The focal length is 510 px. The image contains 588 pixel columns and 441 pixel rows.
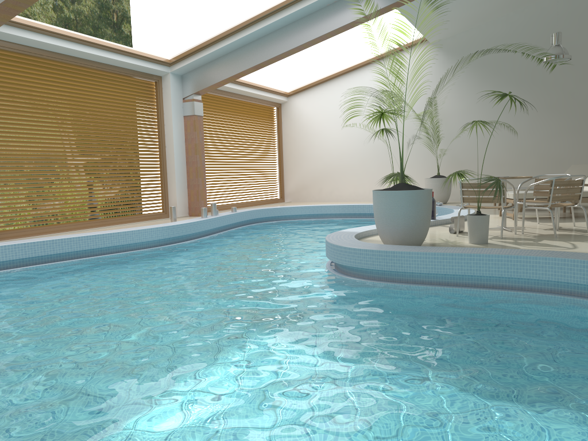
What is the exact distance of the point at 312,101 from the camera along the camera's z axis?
593 inches

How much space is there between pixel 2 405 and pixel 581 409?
2.80 m

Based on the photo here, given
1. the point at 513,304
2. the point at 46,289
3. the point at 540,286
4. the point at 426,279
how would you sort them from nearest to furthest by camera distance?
the point at 513,304 → the point at 540,286 → the point at 426,279 → the point at 46,289

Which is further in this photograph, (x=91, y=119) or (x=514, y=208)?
(x=91, y=119)

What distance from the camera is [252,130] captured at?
47.7 ft

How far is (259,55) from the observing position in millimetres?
10101

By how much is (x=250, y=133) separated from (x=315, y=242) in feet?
23.0

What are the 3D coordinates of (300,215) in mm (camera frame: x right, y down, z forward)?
(162, -119, 12459)

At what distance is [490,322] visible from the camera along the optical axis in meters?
3.68

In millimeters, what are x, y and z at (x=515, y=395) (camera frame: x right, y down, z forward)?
(1086, 856, 2492)

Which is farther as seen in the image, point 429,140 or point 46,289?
point 429,140

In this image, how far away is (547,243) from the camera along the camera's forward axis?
5614 millimetres

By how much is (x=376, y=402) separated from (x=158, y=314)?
231cm

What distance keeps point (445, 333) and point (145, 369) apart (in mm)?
1968

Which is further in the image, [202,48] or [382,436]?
[202,48]

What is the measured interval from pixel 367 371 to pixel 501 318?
57.4 inches

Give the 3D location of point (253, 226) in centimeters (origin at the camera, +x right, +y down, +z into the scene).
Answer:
(-89, 13, 1117)

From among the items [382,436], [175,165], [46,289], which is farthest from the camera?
[175,165]

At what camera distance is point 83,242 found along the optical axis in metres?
7.29

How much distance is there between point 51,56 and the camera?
8399 millimetres

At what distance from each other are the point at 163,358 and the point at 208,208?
9.29 metres

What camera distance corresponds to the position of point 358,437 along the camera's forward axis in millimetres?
2143

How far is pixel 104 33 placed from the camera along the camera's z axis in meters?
20.5
